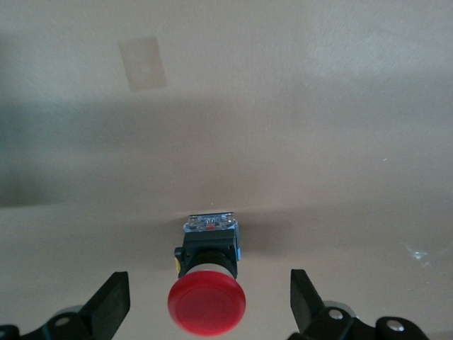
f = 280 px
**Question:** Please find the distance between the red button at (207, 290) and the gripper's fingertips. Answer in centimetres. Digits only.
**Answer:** 3.2

